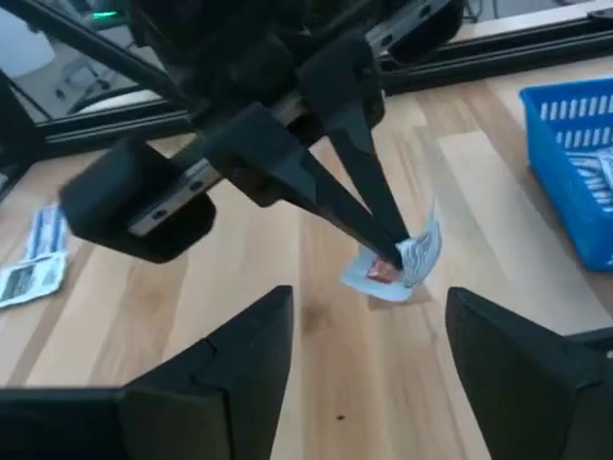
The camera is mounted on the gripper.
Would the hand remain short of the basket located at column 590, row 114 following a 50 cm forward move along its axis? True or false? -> false
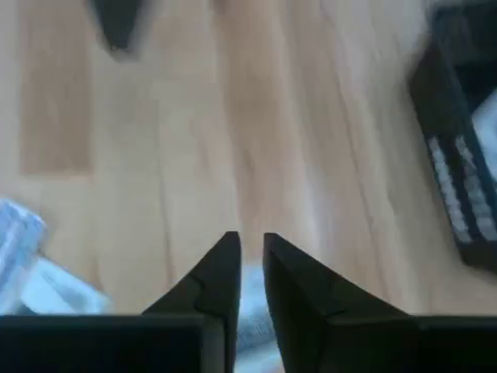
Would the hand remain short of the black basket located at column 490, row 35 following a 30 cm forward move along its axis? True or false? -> false
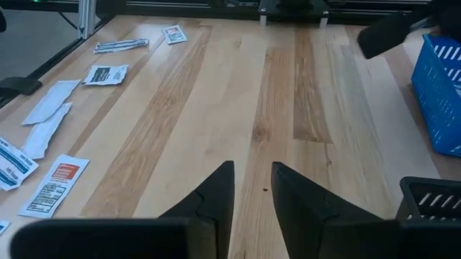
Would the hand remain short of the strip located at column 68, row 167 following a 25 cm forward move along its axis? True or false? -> false
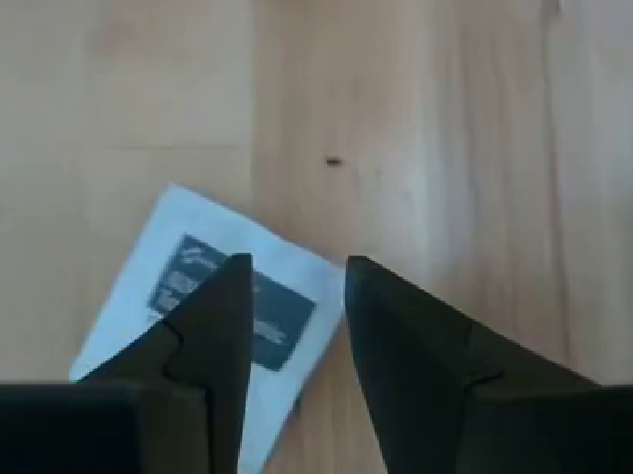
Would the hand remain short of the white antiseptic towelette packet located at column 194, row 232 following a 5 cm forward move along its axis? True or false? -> false
